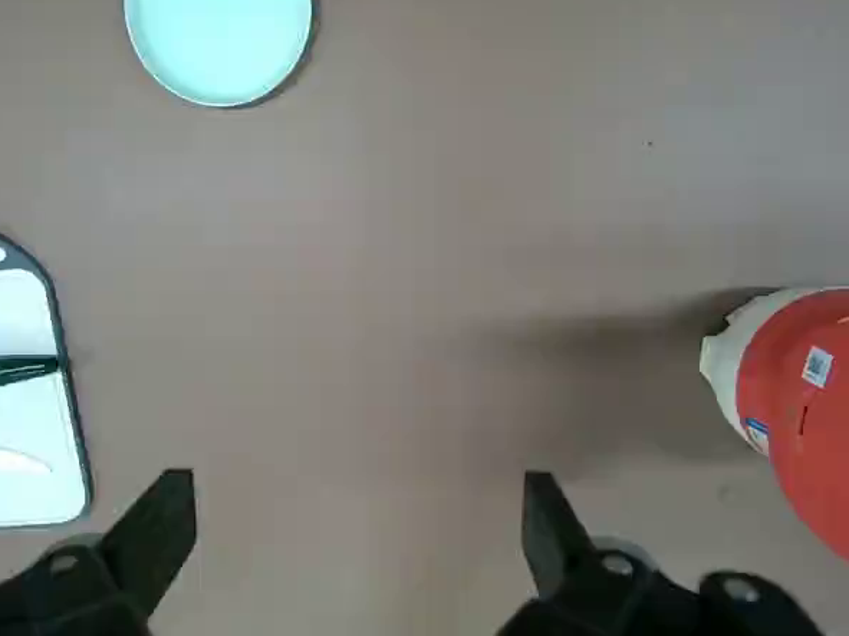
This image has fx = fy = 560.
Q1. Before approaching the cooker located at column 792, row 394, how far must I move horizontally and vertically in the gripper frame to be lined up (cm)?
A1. 32.3 cm right and 6.1 cm down

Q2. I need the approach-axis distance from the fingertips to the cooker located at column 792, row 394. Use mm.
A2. 285 mm

